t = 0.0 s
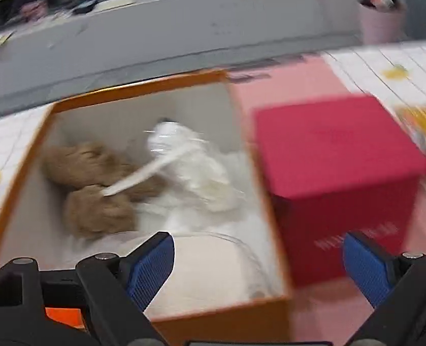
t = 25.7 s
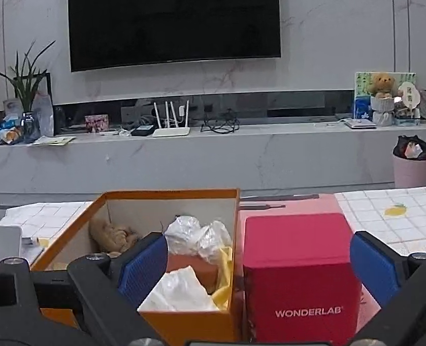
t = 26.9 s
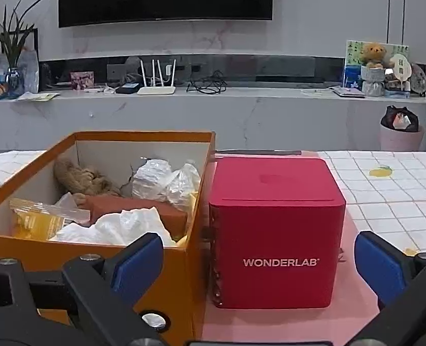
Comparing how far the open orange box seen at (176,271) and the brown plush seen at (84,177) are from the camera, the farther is the brown plush.
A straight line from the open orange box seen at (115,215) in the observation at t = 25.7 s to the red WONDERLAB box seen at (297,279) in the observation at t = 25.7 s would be 32 centimeters long.
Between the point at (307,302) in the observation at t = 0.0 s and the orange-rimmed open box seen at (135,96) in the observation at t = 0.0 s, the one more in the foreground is the point at (307,302) in the observation at t = 0.0 s.
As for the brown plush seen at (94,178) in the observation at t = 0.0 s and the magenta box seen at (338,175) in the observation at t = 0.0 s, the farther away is the brown plush.
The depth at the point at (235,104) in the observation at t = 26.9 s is 181 centimeters.
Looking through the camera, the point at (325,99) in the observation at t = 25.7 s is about 201 centimeters away.
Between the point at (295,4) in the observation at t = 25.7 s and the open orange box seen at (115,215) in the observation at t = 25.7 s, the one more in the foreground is the open orange box seen at (115,215) in the observation at t = 25.7 s.
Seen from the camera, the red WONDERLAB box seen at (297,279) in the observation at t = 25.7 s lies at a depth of 33 centimeters.
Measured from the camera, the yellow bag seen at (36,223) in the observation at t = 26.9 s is 32 centimeters away.
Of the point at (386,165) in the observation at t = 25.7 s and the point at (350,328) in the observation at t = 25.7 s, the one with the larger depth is the point at (386,165) in the observation at t = 25.7 s.
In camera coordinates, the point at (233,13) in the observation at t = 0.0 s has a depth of 162 centimeters.
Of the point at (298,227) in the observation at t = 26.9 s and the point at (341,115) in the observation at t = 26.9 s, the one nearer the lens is the point at (298,227) in the observation at t = 26.9 s.
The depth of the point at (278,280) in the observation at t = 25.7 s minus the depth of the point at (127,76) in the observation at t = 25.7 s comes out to -172 centimeters.
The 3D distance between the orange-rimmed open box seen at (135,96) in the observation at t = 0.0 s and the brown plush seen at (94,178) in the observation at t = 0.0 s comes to 10 centimeters.
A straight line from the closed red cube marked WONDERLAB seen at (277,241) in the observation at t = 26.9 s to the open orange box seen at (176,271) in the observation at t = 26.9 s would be 11 centimeters long.
